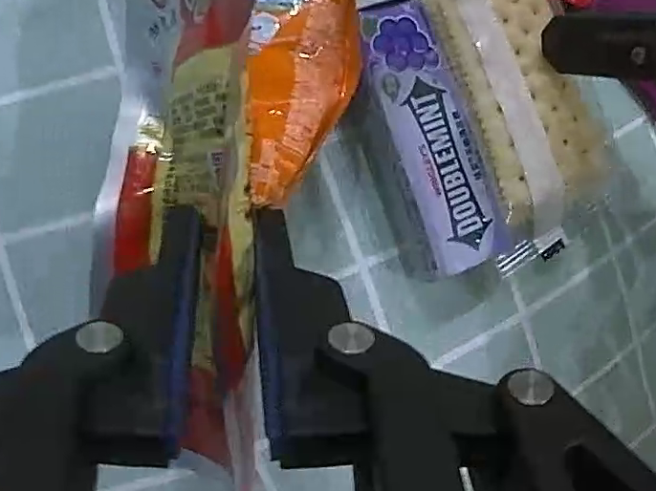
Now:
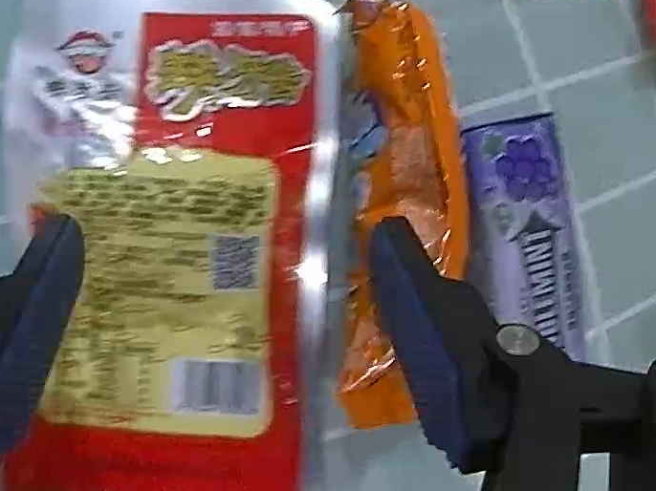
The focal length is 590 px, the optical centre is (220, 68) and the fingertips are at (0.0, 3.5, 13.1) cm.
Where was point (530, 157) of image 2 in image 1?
[405, 32]
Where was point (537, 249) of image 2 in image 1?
[428, 110]
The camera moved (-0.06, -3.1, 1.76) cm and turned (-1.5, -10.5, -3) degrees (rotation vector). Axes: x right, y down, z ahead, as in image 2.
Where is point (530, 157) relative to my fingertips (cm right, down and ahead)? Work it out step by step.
Same point in image 1: (405, 32)
Lens distortion: too large to triangulate
Depth ~ 14.3 cm
Right of the camera ~ 8.4 cm
Down from the camera ~ 2.4 cm
From the fingertips = (right, down, depth) - fingertips = (8.4, 2.4, 14.3) - (0.0, 3.5, 13.1) = (8.4, -1.1, 1.2) cm
If I closed now, would that point be between the fingertips? no
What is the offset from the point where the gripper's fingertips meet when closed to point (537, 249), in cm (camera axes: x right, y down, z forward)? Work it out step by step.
Same point in image 1: (428, 110)
Lens distortion: too large to triangulate
Depth ~ 13.6 cm
Right of the camera ~ 8.5 cm
Down from the camera ~ 4.8 cm
From the fingertips = (right, down, depth) - fingertips = (8.5, 4.8, 13.6) - (0.0, 3.5, 13.1) = (8.5, 1.3, 0.5) cm
If I closed now, would that point be between the fingertips? no
